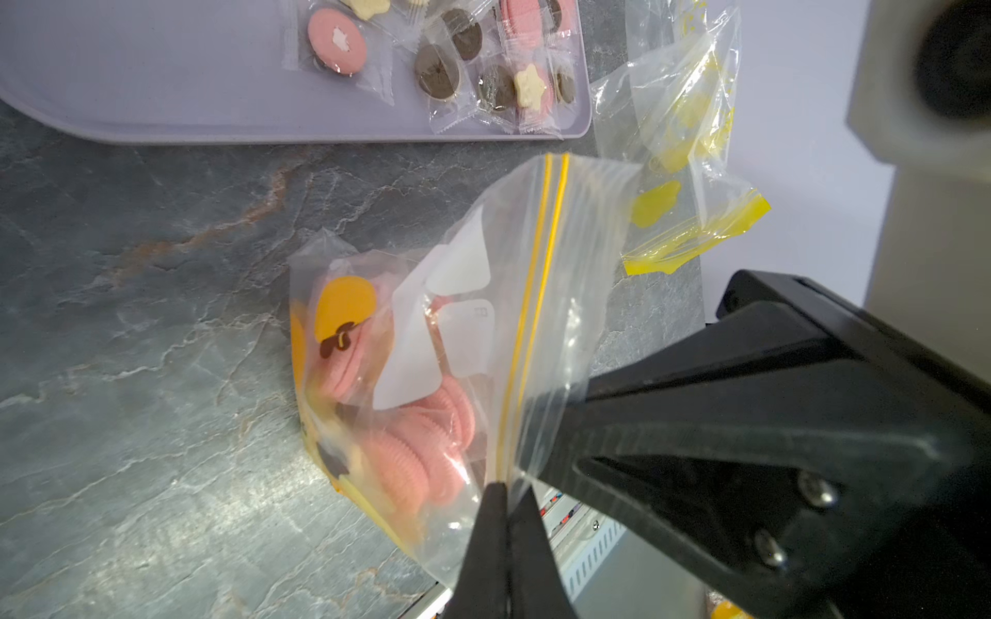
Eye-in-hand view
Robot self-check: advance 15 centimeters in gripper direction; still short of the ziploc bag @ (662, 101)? Yes.
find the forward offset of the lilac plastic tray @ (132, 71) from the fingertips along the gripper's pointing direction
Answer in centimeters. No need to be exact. Ignoring sideways offset, the lilac plastic tray @ (132, 71) is ahead of the fingertips along the gripper's pointing direction by 11 centimeters.
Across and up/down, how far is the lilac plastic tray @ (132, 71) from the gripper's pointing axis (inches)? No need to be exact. The in-plane displacement from the gripper axis to the lilac plastic tray @ (132, 71) amounts to 6 inches left and 4 inches up.
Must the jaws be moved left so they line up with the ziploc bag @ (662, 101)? No.
